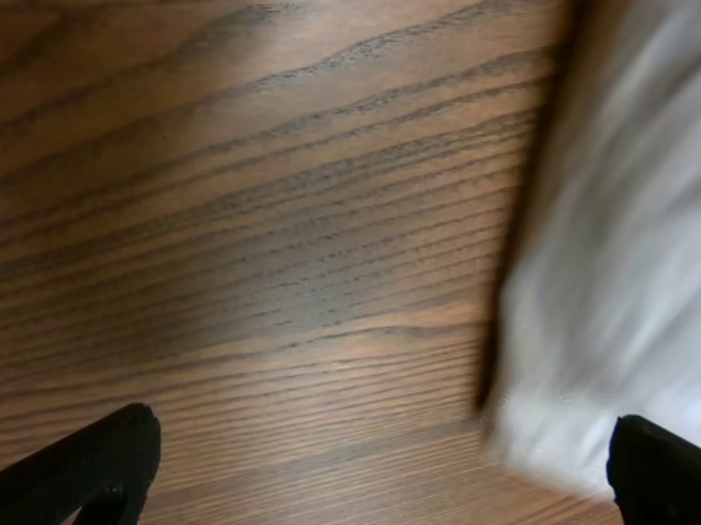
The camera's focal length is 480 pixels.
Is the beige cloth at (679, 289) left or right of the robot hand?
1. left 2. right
2
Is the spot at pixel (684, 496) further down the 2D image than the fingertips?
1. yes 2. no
1
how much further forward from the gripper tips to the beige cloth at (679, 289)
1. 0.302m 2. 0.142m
2
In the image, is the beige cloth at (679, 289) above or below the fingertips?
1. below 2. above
2
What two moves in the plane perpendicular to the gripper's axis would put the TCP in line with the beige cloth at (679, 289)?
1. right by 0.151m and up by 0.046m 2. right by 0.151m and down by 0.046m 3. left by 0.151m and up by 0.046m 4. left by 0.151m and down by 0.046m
2
